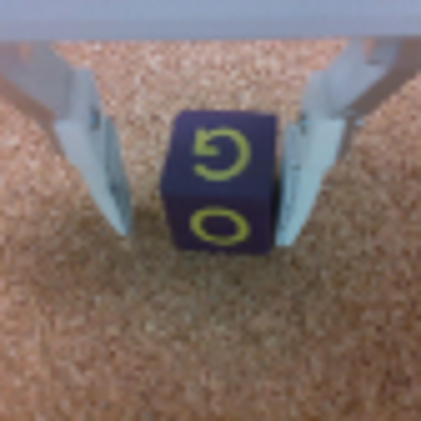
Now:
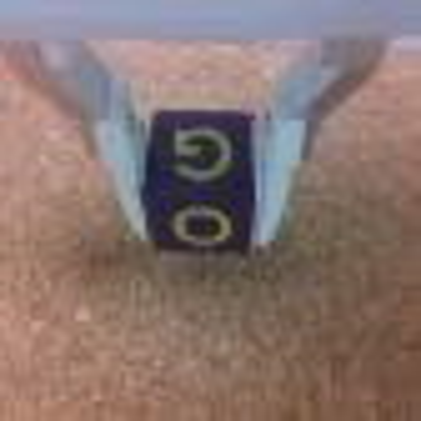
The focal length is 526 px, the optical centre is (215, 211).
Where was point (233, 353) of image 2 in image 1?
[271, 329]
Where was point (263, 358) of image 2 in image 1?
[304, 345]
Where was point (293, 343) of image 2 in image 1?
[344, 338]
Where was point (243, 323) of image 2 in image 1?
[292, 300]
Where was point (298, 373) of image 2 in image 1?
[340, 374]
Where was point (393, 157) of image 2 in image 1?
out of view
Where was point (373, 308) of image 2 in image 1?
out of view
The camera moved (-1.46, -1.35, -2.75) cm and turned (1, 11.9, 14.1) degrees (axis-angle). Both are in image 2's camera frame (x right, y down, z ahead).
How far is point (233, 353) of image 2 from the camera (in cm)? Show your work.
Same point in image 1: (271, 329)
Lens distortion: small
With the camera's turn undone = (271, 329) rotated by (-1, -11.9, -14.1) degrees = (191, 334)
Disparity in x = 191 − 233 = -42 px
Pixels from centre = 191 − 215 = -24 px
Depth = (focal length × move right − pixels from centre × move ahead) ÷ disparity = (526 × (-1.46) − (-24) × (-2.75)) ÷ (-42) = (-767.96 − 66) ÷ (-42) = -833.96 ÷ (-42) = 19.9 cm
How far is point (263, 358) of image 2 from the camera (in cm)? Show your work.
Same point in image 1: (304, 345)
Lens distortion: small
With the camera's turn undone = (304, 345) rotated by (-1, -11.9, -14.1) degrees = (226, 340)
Disparity in x = 226 − 263 = -37 px
Pixels from centre = 226 − 215 = 11 px
Depth = (focal length × move right − pixels from centre × move ahead) ÷ disparity = (526 × (-1.46) − 11 × (-2.75)) ÷ (-37) = (-767.96 − (-30.25)) ÷ (-37) = -737.71 ÷ (-37) = 19.9 cm
